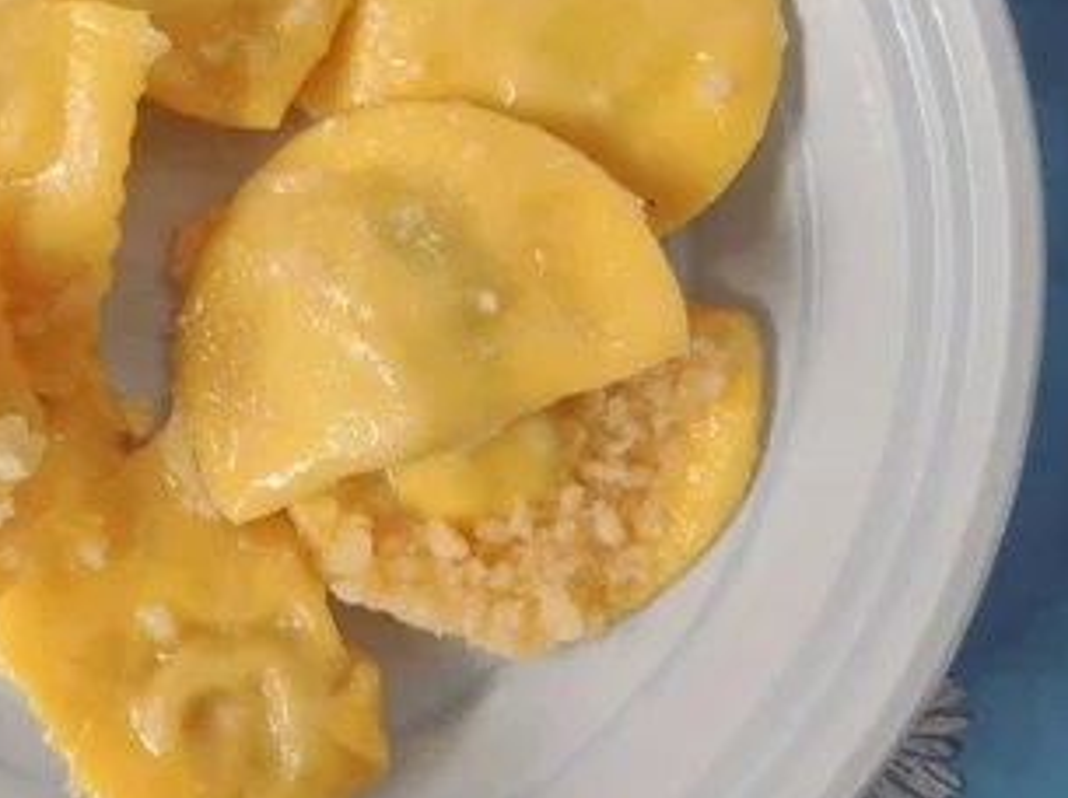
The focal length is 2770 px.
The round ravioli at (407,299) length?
61 millimeters
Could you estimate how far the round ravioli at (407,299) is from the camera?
333 millimeters
